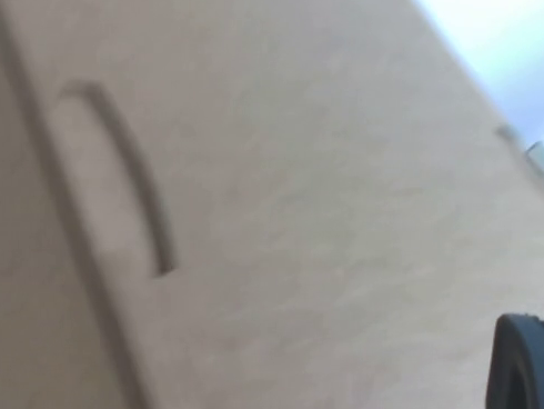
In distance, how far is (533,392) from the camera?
8.8 cm

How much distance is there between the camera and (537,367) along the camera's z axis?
0.306 ft

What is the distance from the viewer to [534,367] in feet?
0.307

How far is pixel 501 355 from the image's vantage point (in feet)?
0.362
